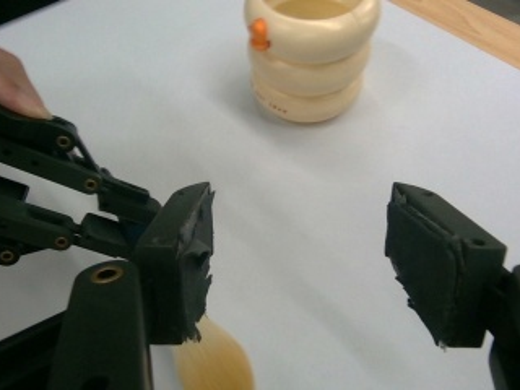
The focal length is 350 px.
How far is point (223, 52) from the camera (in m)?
0.370
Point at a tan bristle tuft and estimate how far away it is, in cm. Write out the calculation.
Position in the image: (210, 364)
Opposite edges: (173, 352), (244, 352)
Size in the image = 244 - 173 = 71 px
Physical size ~ 4.7 cm
Depth = focal length * physical size / size in the image = 350 * 4.7 / 71 = 23.2 cm
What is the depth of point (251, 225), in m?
0.273
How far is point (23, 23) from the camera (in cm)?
40.4
